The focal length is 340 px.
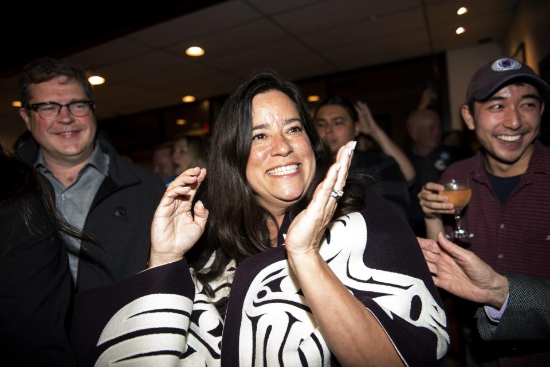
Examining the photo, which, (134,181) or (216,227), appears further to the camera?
(134,181)

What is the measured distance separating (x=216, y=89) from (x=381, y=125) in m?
3.28

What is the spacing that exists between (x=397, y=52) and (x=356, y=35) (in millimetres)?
1177

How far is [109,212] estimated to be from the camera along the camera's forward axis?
184 cm

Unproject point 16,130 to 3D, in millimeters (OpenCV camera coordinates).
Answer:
(-5584, -1153, 7336)

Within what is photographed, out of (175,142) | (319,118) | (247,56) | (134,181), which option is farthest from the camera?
(247,56)

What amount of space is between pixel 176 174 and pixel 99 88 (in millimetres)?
3261

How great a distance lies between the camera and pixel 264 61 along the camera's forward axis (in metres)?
5.21

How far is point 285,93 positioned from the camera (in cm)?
162

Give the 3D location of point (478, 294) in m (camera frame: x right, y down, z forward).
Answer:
(0.84, 0.46, 1.40)

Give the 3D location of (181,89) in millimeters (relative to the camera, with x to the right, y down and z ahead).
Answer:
(-1795, -1811, 6496)

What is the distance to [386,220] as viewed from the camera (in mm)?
1270

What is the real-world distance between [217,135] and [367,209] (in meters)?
0.78

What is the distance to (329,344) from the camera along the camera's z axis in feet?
3.18

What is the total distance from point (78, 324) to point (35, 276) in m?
0.33

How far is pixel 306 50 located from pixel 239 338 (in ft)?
14.9

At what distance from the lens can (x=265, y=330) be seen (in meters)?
1.12

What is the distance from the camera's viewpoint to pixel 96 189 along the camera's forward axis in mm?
1976

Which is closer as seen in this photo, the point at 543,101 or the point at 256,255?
the point at 256,255

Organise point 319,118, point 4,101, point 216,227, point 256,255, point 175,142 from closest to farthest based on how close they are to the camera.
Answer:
point 256,255 → point 216,227 → point 319,118 → point 175,142 → point 4,101

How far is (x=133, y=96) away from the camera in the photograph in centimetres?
675

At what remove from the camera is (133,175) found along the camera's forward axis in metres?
2.01

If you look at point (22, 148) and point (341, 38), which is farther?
point (341, 38)
